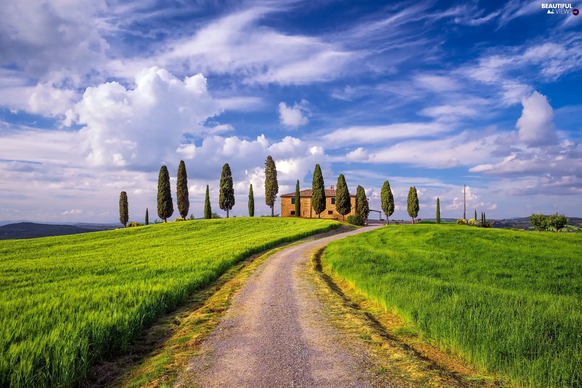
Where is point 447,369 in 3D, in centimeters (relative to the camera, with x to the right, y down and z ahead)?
(327, 367, 618)

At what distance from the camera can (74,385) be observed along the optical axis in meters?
5.85

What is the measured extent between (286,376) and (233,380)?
39.9 inches

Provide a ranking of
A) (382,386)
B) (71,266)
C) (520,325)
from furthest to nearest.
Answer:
(71,266) → (520,325) → (382,386)

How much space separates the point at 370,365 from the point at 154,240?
3651cm

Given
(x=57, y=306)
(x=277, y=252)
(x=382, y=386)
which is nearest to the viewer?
(x=382, y=386)

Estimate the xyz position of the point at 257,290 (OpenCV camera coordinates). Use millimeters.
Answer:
(-1435, 4179, 12805)

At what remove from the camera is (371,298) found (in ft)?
37.8

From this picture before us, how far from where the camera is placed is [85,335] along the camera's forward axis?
23.0 ft

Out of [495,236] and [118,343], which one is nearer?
[118,343]

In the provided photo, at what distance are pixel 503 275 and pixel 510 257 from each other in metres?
4.88

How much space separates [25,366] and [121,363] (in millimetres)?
1810

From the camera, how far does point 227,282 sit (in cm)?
1502

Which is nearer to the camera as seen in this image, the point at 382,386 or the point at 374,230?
the point at 382,386

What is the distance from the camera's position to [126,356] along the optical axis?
725 cm

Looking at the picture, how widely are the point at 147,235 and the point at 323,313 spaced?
1632 inches

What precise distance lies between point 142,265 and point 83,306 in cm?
936

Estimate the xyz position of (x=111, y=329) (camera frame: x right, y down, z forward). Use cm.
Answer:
(-460, 347, 757)

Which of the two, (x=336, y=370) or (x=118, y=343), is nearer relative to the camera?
(x=336, y=370)

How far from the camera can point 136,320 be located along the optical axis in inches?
333

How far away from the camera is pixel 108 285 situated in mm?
13070

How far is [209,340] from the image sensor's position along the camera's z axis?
306 inches

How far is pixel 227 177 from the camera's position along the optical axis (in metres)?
74.6
